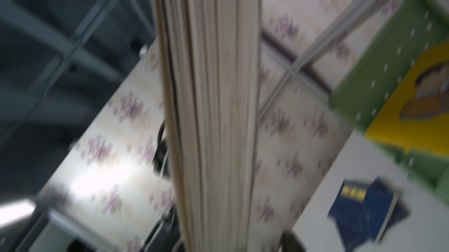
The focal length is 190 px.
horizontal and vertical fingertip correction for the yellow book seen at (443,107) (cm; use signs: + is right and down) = +22, -2
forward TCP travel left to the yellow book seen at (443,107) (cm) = 13
